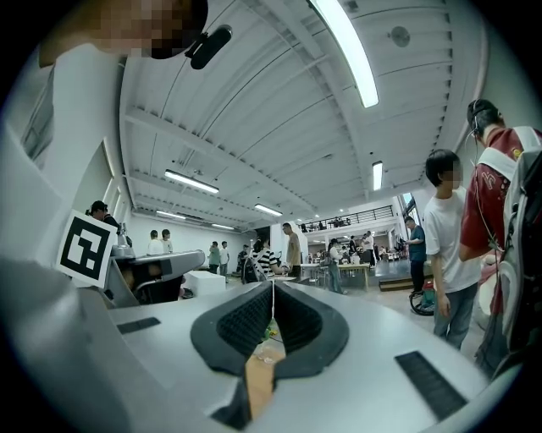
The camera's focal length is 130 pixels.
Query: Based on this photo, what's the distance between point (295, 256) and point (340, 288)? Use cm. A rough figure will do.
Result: About 176 cm.
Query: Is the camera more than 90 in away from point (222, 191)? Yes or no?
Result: Yes.
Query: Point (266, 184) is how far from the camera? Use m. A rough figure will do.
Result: About 2.91 m.
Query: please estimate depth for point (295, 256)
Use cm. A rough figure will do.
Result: About 253 cm.
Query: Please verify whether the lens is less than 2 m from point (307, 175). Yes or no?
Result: No.
